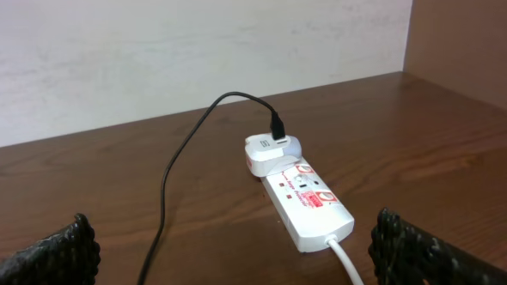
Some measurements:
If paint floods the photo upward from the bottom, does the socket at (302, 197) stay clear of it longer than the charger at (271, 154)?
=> no
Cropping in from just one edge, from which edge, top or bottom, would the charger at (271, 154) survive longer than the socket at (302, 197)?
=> bottom
